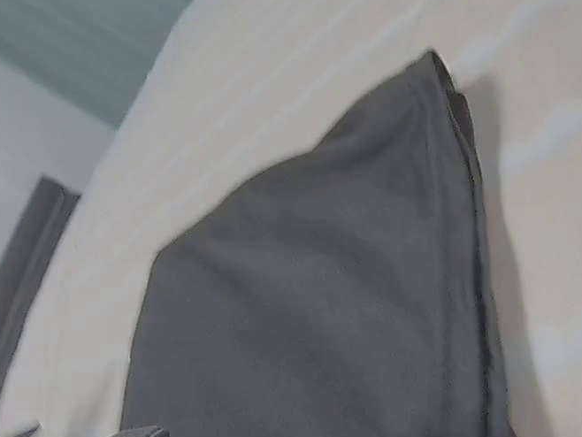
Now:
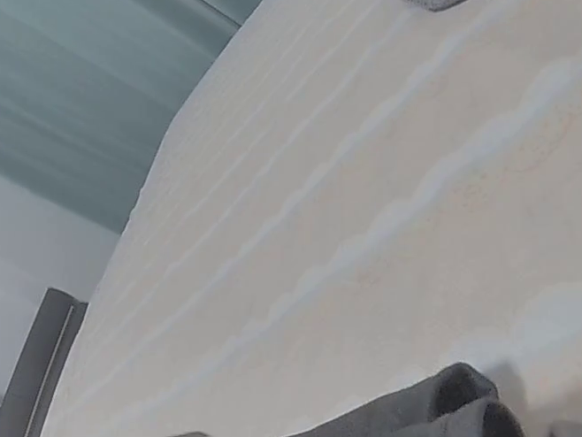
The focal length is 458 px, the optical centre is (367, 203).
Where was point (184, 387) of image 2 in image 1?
[217, 170]
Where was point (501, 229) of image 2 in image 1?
[456, 17]
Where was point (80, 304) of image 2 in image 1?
[72, 195]
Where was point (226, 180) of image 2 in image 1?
[255, 38]
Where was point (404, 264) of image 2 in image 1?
[398, 45]
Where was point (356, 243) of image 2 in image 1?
[366, 44]
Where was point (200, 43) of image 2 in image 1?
out of view
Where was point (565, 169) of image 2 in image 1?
out of view
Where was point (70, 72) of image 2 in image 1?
out of view
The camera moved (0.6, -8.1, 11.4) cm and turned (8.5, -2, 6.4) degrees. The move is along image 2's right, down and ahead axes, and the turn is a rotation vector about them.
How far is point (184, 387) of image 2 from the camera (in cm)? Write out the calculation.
Match in image 1: (217, 170)
Lens distortion: too large to triangulate
Depth ≈ 28.8 cm
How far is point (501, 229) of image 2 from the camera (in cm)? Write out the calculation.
Match in image 1: (456, 17)
Lens distortion: too large to triangulate
Depth ≈ 14.4 cm
